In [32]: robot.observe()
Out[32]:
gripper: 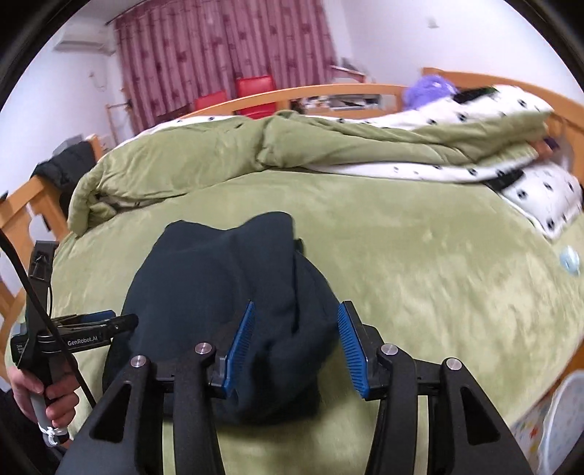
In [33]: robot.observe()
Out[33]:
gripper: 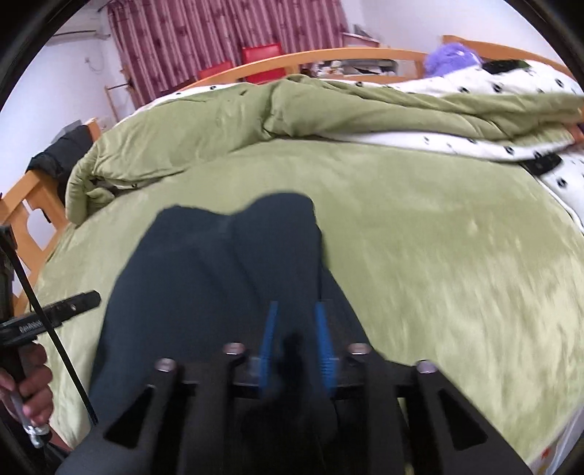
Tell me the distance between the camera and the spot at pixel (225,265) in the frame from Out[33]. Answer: 8.6in.
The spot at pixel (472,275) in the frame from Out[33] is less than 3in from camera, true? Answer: No
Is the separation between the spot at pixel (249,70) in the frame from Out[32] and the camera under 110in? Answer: Yes
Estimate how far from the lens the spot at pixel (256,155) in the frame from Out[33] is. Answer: That's 19.9in.
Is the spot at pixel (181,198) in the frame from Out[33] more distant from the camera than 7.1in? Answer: Yes
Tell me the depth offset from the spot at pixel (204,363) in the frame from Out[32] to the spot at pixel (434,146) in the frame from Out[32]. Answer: The gap is 16.4in.
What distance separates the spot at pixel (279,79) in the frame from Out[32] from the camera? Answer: The camera is 72.3in from the spot at pixel (279,79) in the frame from Out[32].
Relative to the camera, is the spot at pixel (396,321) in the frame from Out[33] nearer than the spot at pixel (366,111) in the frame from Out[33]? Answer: Yes
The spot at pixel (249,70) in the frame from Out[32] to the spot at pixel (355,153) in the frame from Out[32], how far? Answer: I'd say 79.9in.
